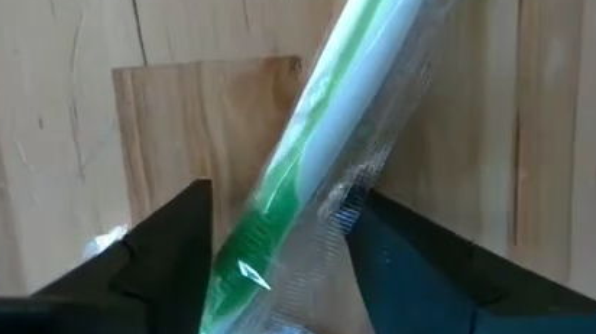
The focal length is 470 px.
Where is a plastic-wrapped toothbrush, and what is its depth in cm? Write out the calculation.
Location: (375, 22)
Endpoints: (307, 86), (362, 114)
Apparent size = sqrt((362 - 307)^2 + (114 - 86)^2) = 62 px
Actual size ≈ 1.0 cm
Depth = focal length * actual size / apparent size = 470 * 1.0 / 62 = 7.6 cm
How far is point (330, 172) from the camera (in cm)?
8.3
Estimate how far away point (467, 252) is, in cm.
7.1
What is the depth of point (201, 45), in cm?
8.3
